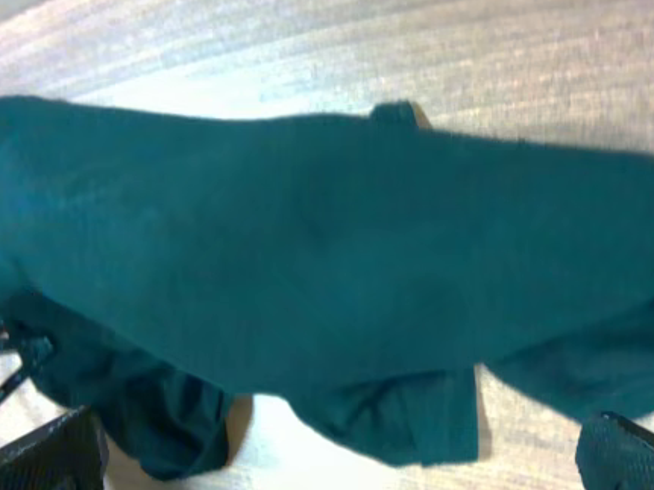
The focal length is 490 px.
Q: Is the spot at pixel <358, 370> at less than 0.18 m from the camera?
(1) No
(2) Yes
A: (1)
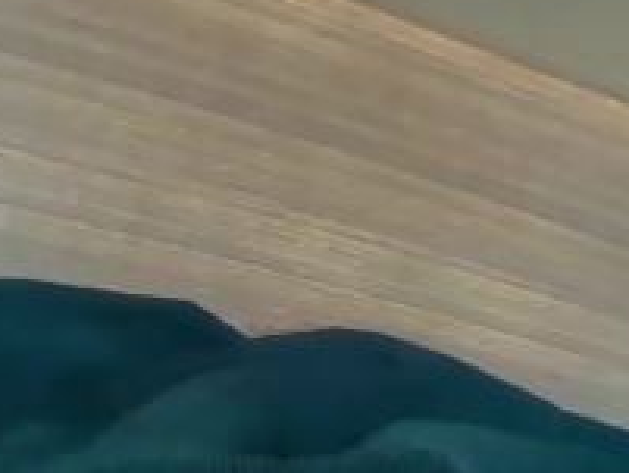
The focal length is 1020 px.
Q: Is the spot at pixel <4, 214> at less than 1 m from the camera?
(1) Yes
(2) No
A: (1)
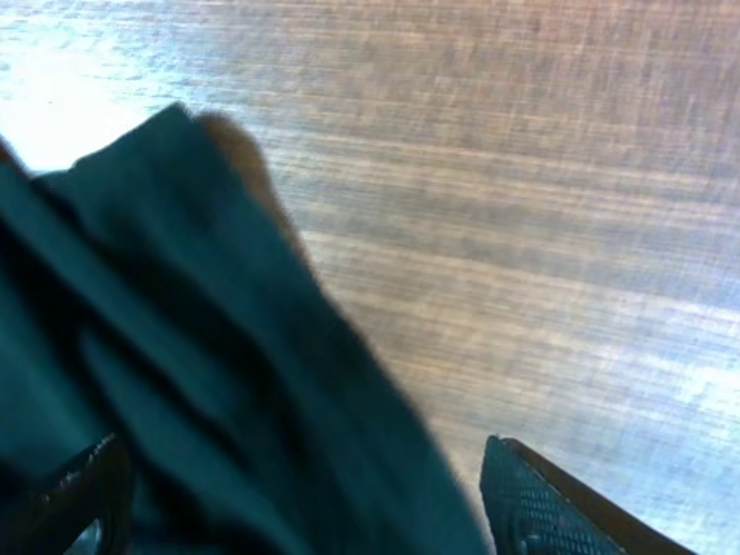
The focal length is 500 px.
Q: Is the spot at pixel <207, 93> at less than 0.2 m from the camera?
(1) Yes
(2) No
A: (1)
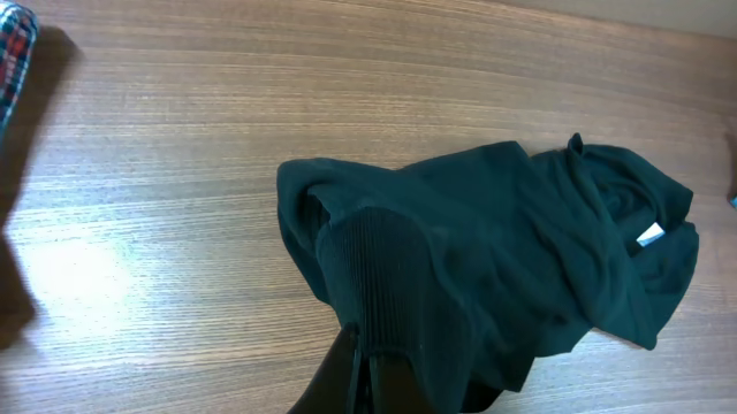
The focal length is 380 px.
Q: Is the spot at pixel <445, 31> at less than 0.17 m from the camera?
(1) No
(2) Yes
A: (1)
